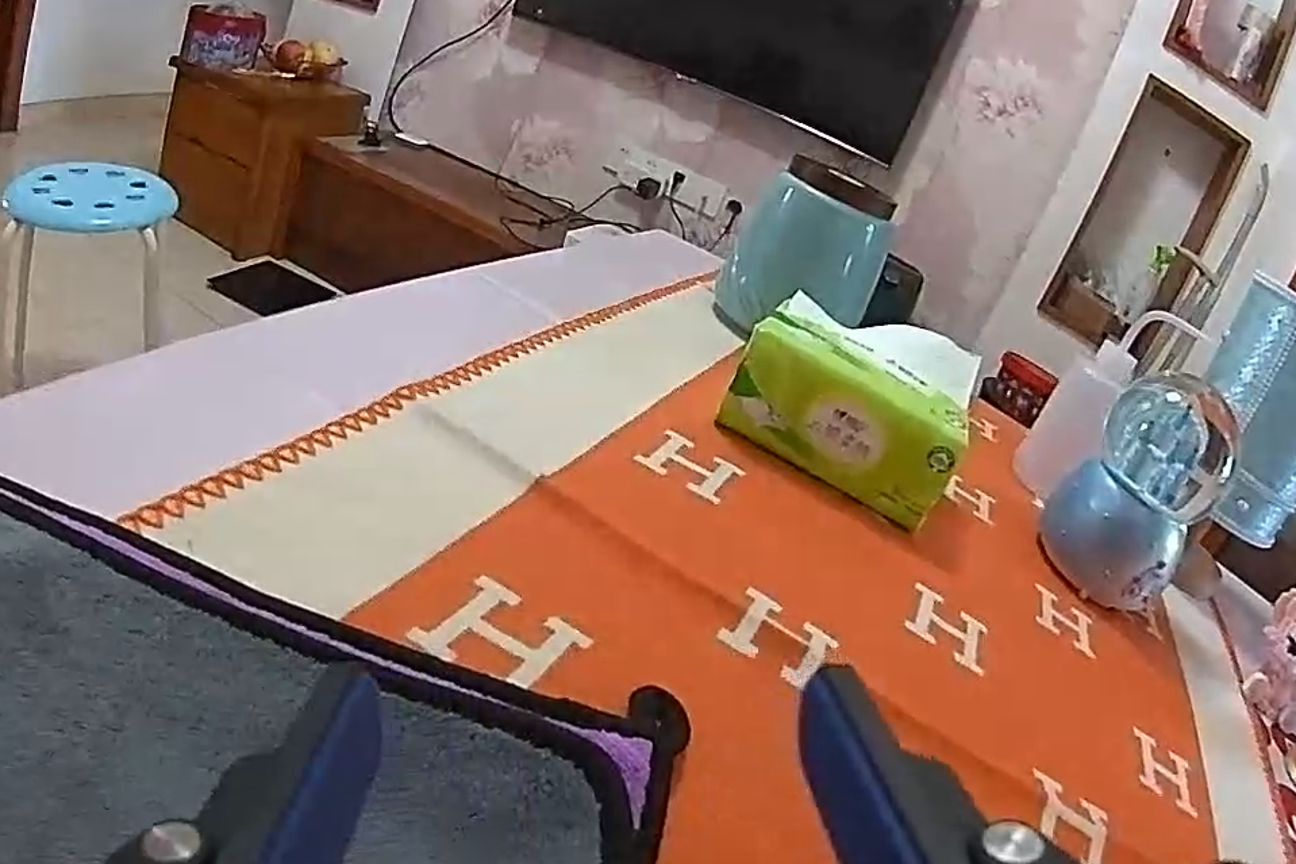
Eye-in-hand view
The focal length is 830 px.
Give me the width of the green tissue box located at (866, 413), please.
13.3 centimetres
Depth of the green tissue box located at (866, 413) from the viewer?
42.8 centimetres
